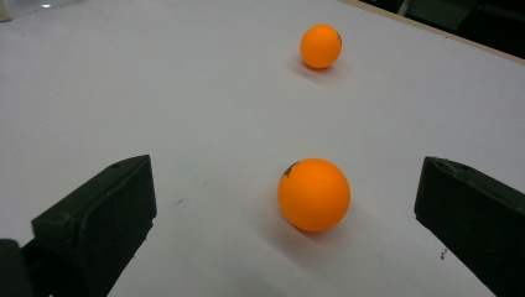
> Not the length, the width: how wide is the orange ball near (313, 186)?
Around 3.8 cm.
